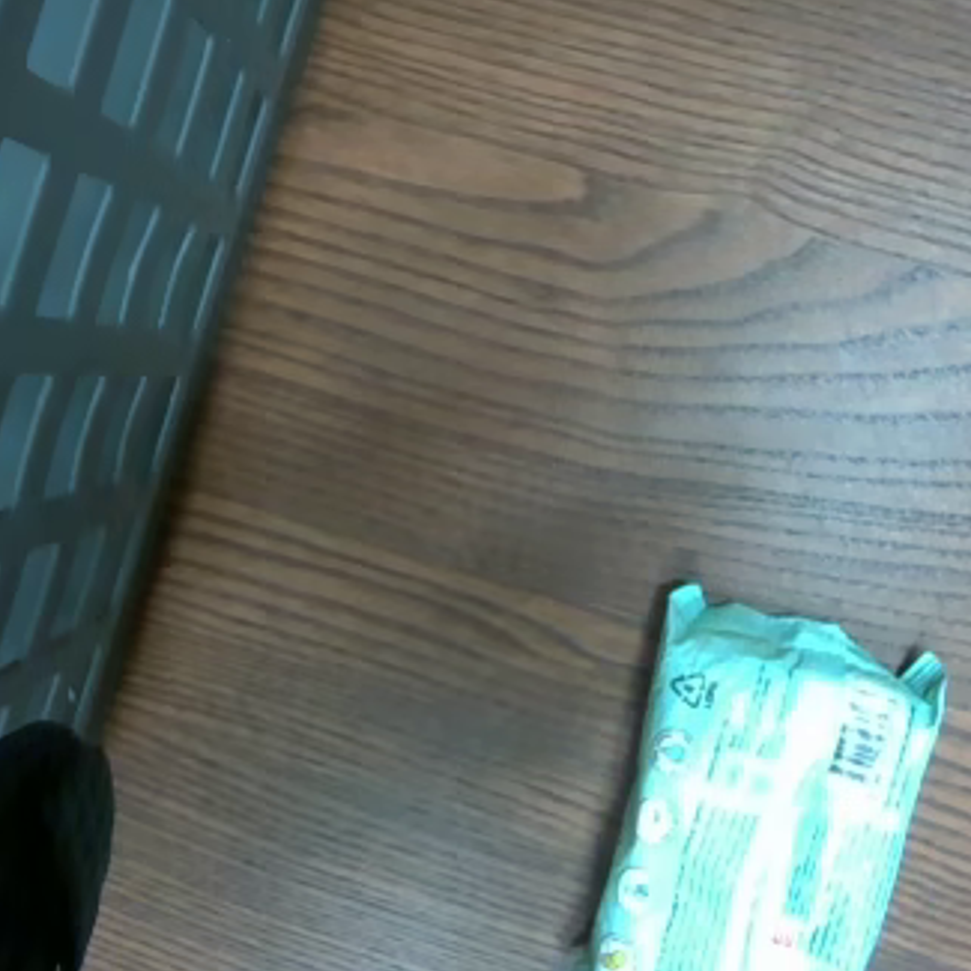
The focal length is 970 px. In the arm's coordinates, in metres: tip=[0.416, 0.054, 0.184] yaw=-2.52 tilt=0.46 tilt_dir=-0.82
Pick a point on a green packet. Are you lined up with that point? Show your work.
Green packet: at (787, 730)
Spot straight below the gripper: (594, 554)
Gap right in the image ≈ 0.053 m
Gap up in the image ≈ -0.043 m
Image right, in the arm's axes = (cos(yaw), sin(yaw)) = (cos(-2.52), sin(-2.52)) = (-0.813, -0.582)
Image up, in the arm's axes = (-sin(yaw), cos(yaw)) = (0.582, -0.813)
Move = gap right × image right + gap up × image up = 0.053 × (-0.813, -0.582) + (-0.043) × (0.582, -0.813) = (-0.068, 0.004) m
Target = tip + move = (0.416, 0.054) + (-0.068, 0.004) = (0.348, 0.058) m
Distance to move = √((-0.068)² + 0.004²) = 0.068 m
Lined up (within 0.02 m)? 0.068 ≥ 0.02, so no
